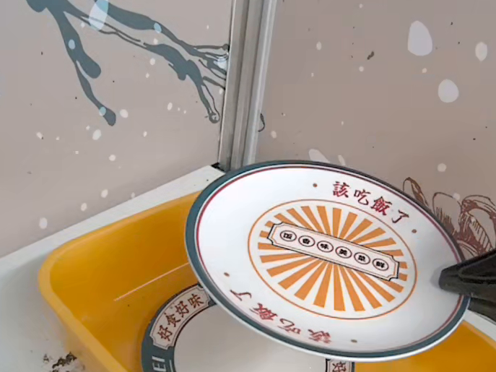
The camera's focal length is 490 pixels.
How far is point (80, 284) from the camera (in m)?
0.403
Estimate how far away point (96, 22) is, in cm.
47.7
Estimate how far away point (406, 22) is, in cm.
53.7
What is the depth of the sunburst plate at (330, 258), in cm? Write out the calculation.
Actual span ~ 17.5 cm
Edges: (194, 205), (462, 315)
Apparent span = sqrt((462 - 194)**2 + (315 - 205)**2) = 290 px
Distance = focal length * actual span / apparent span = 490 * 17.5 / 290 = 29.6 cm
